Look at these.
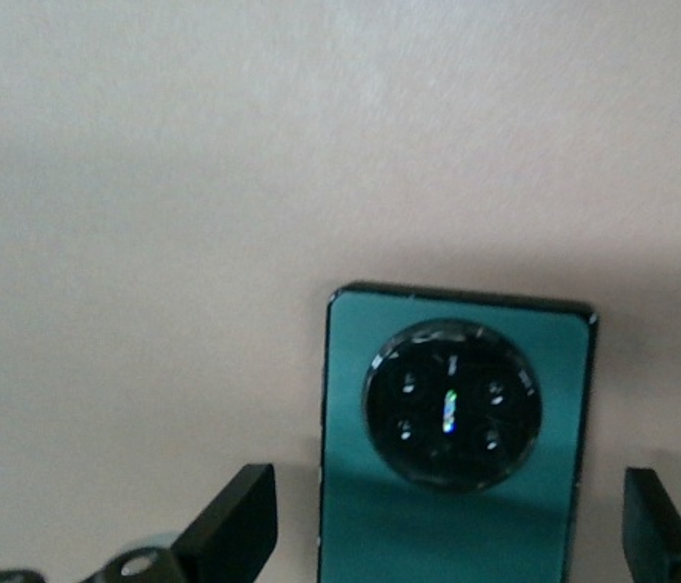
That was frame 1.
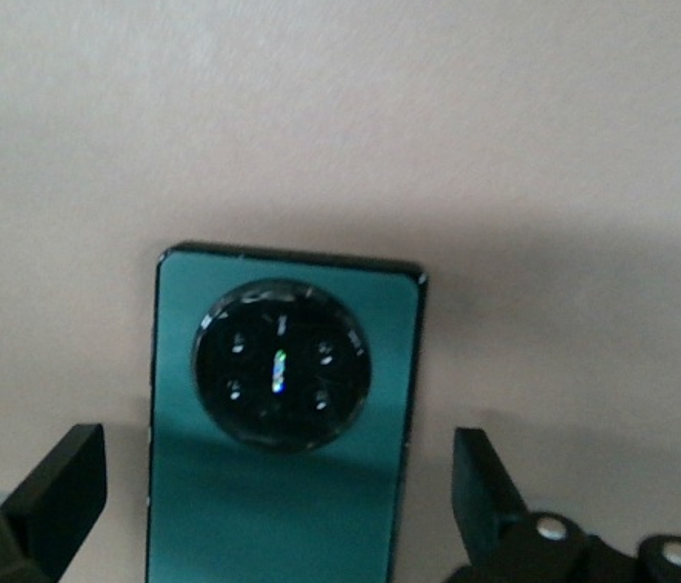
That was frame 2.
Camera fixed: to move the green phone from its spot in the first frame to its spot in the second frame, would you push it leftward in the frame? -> yes
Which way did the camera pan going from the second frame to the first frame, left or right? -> left
